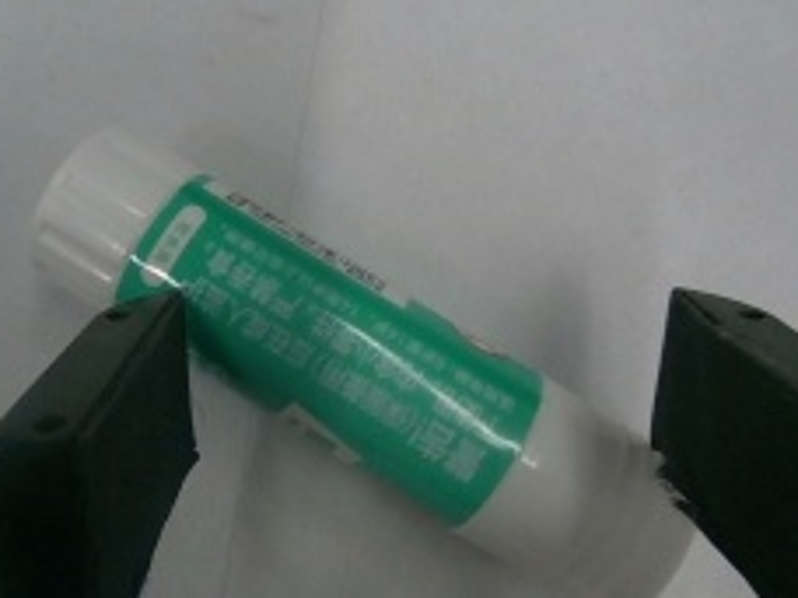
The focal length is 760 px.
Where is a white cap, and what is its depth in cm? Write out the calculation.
Position in the image: (117, 180)
Endpoints: (55, 279), (145, 146)
Size in the image = √((145 - 55)² + (279 - 146)²) = 161 px
True size ≈ 2.2 cm
Depth = focal length · true size / size in the image = 760 · 2.2 / 161 = 10.4 cm
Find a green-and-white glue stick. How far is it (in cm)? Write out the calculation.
Position in the image: (334, 347)
Endpoints: (56, 174), (678, 566)
Size in the image = √((678 - 56)² + (566 - 174)²) = 735 px
True size ≈ 9.7 cm
Depth = focal length · true size / size in the image = 760 · 9.7 / 735 = 10.0 cm
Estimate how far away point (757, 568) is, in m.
0.076
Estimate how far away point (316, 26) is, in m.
0.131
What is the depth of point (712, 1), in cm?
13.4
